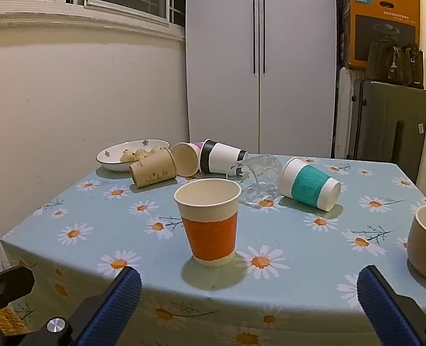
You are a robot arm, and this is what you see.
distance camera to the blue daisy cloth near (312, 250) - 0.33 meters
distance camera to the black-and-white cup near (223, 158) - 0.56 meters
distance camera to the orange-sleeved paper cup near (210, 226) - 0.29 meters
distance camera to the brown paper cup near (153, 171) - 0.54 meters
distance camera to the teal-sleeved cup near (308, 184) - 0.41 meters
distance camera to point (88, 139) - 1.00 meters
